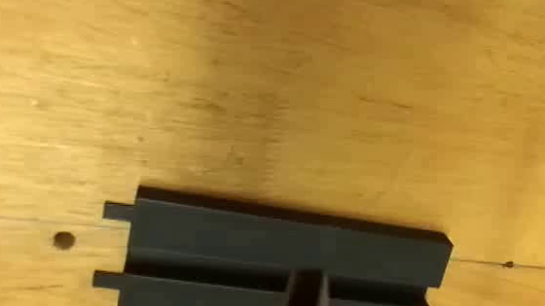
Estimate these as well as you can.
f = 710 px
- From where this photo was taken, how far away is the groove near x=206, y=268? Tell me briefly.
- The depth at the groove near x=206, y=268 is 13.6 inches.
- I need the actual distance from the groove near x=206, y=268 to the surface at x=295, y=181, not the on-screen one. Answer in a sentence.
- From the groove near x=206, y=268 to the surface at x=295, y=181 it is 2.3 inches.
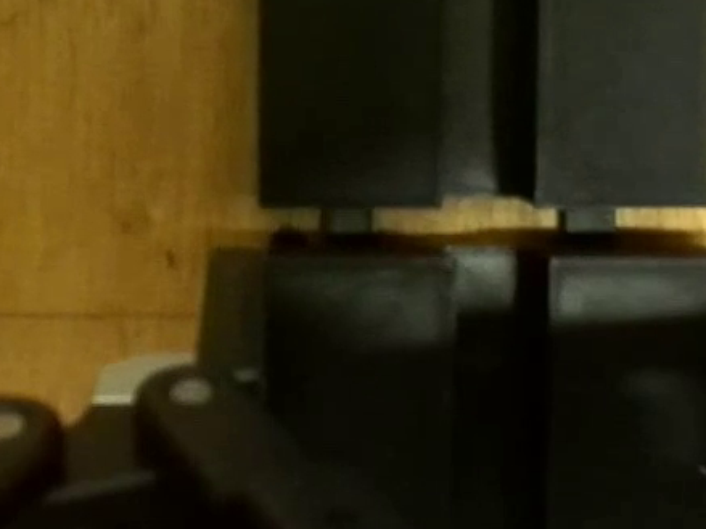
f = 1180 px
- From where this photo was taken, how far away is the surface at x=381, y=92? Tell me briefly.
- The depth at the surface at x=381, y=92 is 6.2 inches.
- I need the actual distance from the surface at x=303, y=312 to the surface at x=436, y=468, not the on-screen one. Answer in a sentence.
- From the surface at x=303, y=312 to the surface at x=436, y=468 it is 1.0 inches.
